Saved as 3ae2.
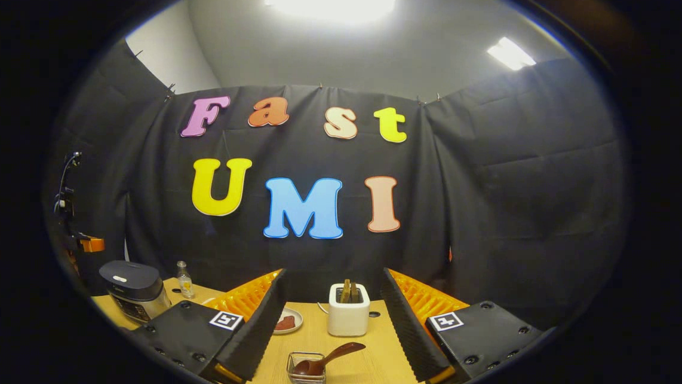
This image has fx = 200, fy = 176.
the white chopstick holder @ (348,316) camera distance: 44 centimeters
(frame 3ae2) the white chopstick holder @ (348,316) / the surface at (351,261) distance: 41 centimeters
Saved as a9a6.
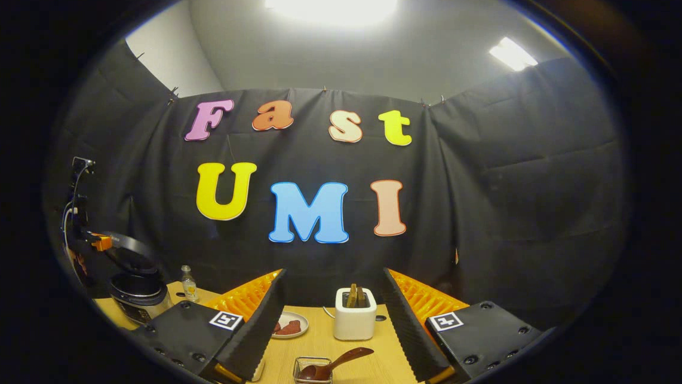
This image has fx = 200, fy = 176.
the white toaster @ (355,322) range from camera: 43 centimeters
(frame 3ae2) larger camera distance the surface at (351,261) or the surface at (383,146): the surface at (383,146)
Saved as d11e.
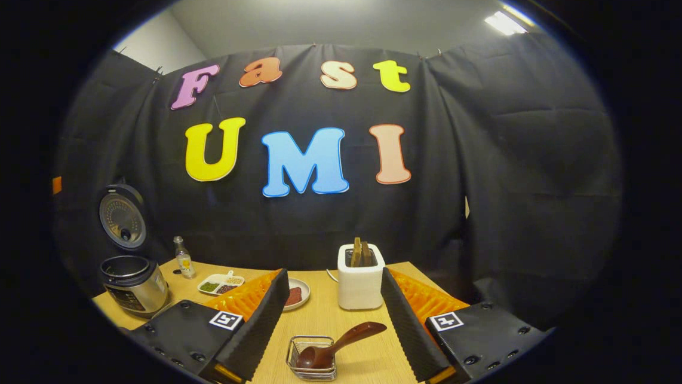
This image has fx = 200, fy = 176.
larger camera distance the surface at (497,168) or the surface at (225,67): the surface at (225,67)
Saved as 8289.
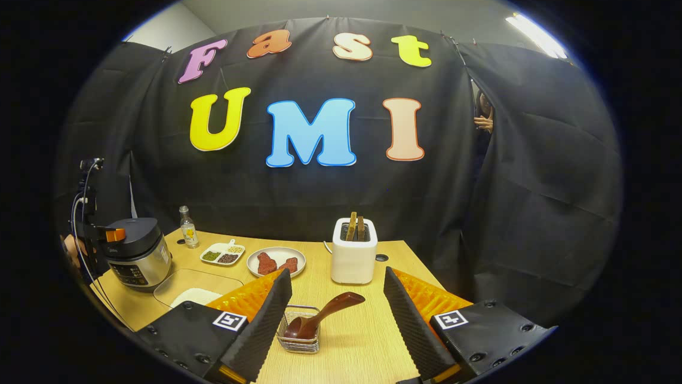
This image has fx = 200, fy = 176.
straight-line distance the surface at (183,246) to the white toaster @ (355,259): 77 centimeters
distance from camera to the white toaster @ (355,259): 44 centimeters
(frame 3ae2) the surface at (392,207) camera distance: 95 centimeters
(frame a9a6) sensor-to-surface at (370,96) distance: 116 centimeters
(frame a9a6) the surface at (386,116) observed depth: 111 centimeters
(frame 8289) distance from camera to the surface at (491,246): 55 centimeters
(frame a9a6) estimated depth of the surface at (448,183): 89 centimeters
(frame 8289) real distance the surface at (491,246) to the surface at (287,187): 90 centimeters
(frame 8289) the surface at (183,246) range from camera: 61 centimeters
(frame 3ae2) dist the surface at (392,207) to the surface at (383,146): 40 centimeters
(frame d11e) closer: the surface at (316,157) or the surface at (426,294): the surface at (426,294)
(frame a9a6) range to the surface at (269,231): 82 centimeters
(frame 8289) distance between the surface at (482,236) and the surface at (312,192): 76 centimeters
